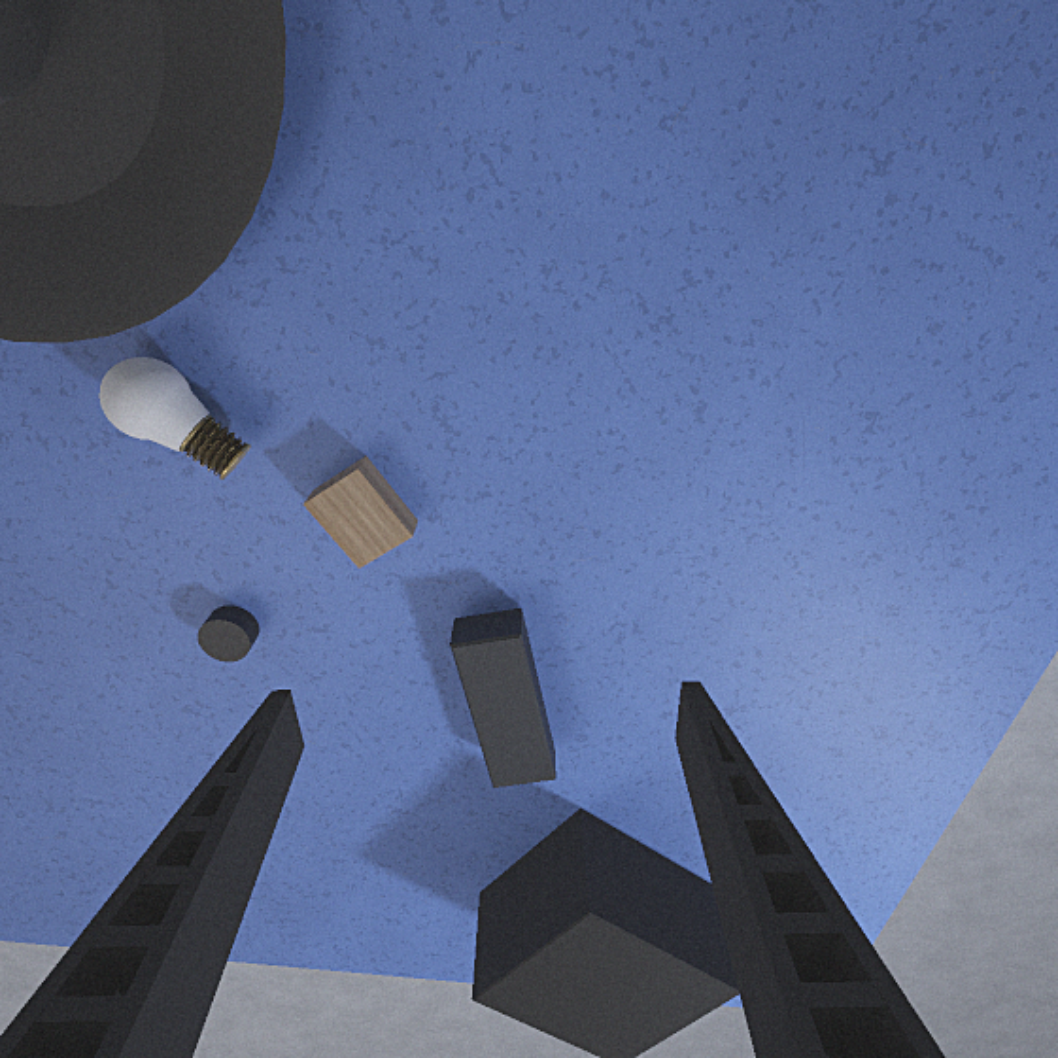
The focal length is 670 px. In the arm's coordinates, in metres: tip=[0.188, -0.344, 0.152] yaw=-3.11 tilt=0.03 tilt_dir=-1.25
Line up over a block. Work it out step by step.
Block: pixel (361, 512)
Going straight down, the gripper lands at: (507, 474)
Error right in the picture ≈ -0.054 m
Error up in the picture ≈ -0.008 m
Picture right, in the arm's axes = (cos(yaw), sin(yaw)) = (cos(-3.11), sin(-3.11)) = (-1.000, -0.032)
Picture up, in the arm's axes = (-sin(yaw), cos(yaw)) = (0.032, -1.000)
Move = error right × picture right + error up × picture up = -0.054 × (-1.000, -0.032) + (-0.008) × (0.032, -1.000) = (0.054, 0.010) m
Goal = tip + move = (0.188, -0.344) + (0.054, 0.010) = (0.242, -0.334) m
Length of the move = √(0.054² + 0.010²) = 0.055 m
Lined up already (within 0.02 m)? 0.055 ≥ 0.02, so no
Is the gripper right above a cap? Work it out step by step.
Cap: pixel (229, 633)
Going straight down, the gripper lands at: (507, 474)
Error right in the picture ≈ -0.117 m
Error up in the picture ≈ -0.064 m
Picture right, in the arm's axes = (cos(yaw), sin(yaw)) = (cos(-3.11), sin(-3.11)) = (-1.000, -0.032)
Picture up, in the arm's axes = (-sin(yaw), cos(yaw)) = (0.032, -1.000)
Move = error right × picture right + error up × picture up = -0.117 × (-1.000, -0.032) + (-0.064) × (0.032, -1.000) = (0.115, 0.068) m
Goal = tip + move = (0.188, -0.344) + (0.115, 0.068) = (0.303, -0.276) m
Length of the move = √(0.115² + 0.068²) = 0.134 m
Lined up (within 0.02 m)? 0.134 ≥ 0.02, so no
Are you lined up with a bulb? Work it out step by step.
Bulb: pixel (167, 414)
Going straight down, the gripper lands at: (507, 474)
Error right in the picture ≈ -0.111 m
Error up in the picture ≈ 0.034 m
Picture right, in the arm's axes = (cos(yaw), sin(yaw)) = (cos(-3.11), sin(-3.11)) = (-1.000, -0.032)
Picture up, in the arm's axes = (-sin(yaw), cos(yaw)) = (0.032, -1.000)
Move = error right × picture right + error up × picture up = -0.111 × (-1.000, -0.032) + 0.034 × (0.032, -1.000) = (0.112, -0.030) m
Goal = tip + move = (0.188, -0.344) + (0.112, -0.030) = (0.300, -0.374) m
Length of the move = √(0.112² + (-0.030)²) = 0.116 m
Lined up (within 0.02 m)? 0.116 ≥ 0.02, so no
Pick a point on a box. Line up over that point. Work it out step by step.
Box: pixel (601, 941)
Going straight down, the gripper lands at: (507, 474)
Error right in the picture ≈ 0.037 m
Error up in the picture ≈ -0.200 m
Picture right, in the arm's axes = (cos(yaw), sin(yaw)) = (cos(-3.11), sin(-3.11)) = (-1.000, -0.032)
Picture up, in the arm's axes = (-sin(yaw), cos(yaw)) = (0.032, -1.000)
Move = error right × picture right + error up × picture up = 0.037 × (-1.000, -0.032) + (-0.200) × (0.032, -1.000) = (-0.043, 0.199) m
Goal = tip + move = (0.188, -0.344) + (-0.043, 0.199) = (0.145, -0.145) m
Length of the move = √((-0.043)² + 0.199²) = 0.204 m
Lined up already (within 0.02 m)? 0.204 ≥ 0.02, so no
